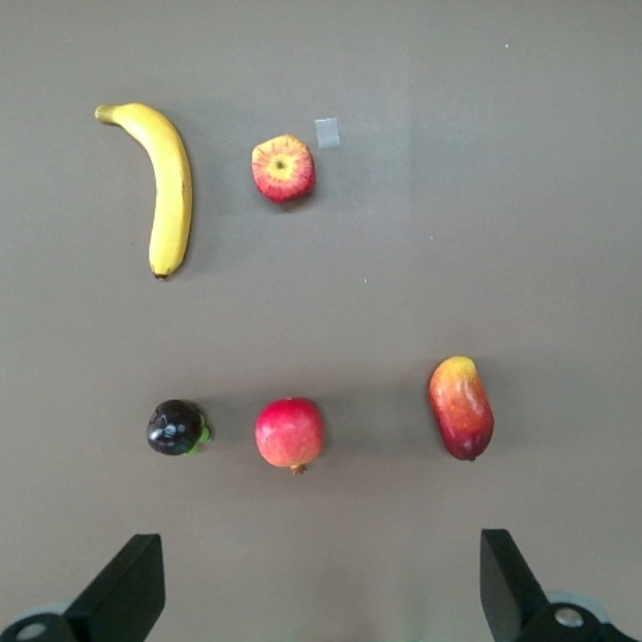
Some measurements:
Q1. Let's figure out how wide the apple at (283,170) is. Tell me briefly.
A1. About 2.4 inches, judging by the image.

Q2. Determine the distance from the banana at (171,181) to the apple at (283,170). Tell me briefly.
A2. About 4.8 inches, straight-line.

